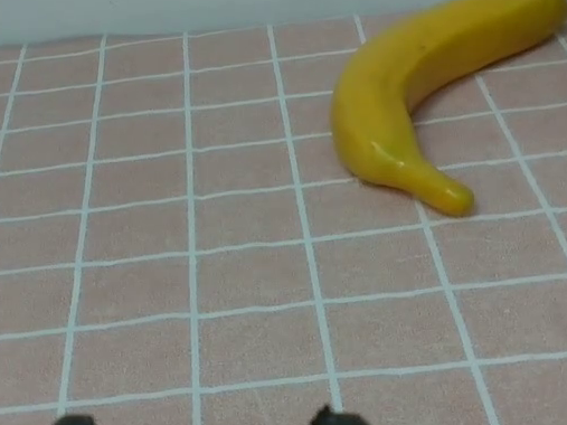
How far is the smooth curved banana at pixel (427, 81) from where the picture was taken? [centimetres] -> 48.8 centimetres from the camera.
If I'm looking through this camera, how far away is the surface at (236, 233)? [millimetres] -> Maybe 426 millimetres.
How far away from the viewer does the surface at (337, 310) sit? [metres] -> Looks like 0.381 metres.
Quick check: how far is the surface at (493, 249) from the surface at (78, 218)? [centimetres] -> ~17.8 centimetres
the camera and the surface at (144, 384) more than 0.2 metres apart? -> yes
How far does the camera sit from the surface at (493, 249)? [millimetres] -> I'd say 405 millimetres.
